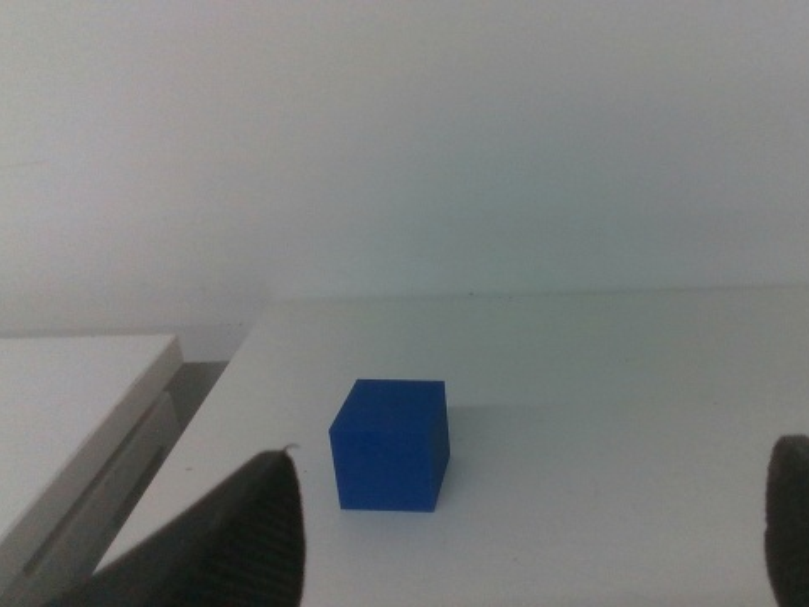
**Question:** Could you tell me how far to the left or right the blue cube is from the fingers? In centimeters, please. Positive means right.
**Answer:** -6.4

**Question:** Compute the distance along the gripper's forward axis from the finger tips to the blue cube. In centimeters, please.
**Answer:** 23.9

